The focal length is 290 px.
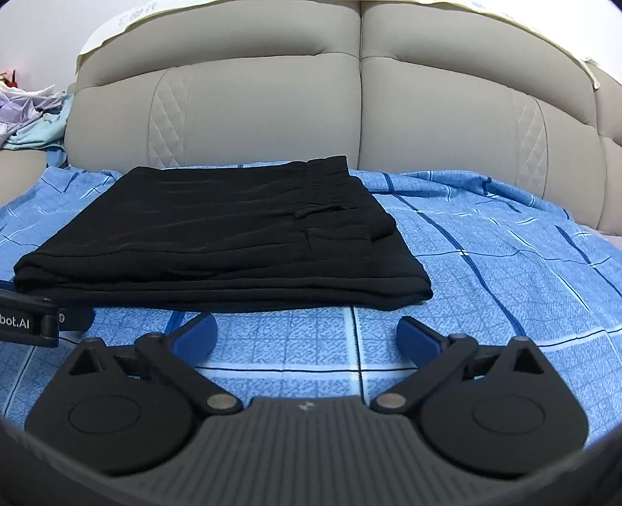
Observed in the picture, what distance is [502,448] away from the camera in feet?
0.117

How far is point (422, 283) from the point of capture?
0.127m

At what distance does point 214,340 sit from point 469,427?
4.04 inches

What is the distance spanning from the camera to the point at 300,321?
128 mm

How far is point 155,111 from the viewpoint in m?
0.382

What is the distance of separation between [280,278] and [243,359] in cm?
3.9

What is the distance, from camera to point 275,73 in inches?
15.09

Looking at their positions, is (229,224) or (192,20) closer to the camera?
(229,224)

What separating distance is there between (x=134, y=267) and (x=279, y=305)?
74 millimetres

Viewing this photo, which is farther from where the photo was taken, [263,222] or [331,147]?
[331,147]

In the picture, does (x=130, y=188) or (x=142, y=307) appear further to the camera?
(x=130, y=188)

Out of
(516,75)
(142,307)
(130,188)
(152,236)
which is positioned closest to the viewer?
(142,307)

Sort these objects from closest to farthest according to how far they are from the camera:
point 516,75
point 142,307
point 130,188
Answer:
point 142,307, point 130,188, point 516,75

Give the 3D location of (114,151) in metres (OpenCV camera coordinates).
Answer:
(-0.338, -0.172, 0.394)

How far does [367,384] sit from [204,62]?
20.45 inches

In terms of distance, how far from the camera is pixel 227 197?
218mm

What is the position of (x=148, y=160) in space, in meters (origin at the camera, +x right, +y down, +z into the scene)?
(-0.257, -0.143, 0.391)

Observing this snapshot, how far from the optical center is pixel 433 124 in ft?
1.235

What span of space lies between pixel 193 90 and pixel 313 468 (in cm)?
48.5

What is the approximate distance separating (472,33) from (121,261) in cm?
58.6

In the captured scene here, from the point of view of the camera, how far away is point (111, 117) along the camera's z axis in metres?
0.389

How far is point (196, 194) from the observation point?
0.226m

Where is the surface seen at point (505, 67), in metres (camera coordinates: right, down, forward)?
(0.347, -0.327, 0.350)
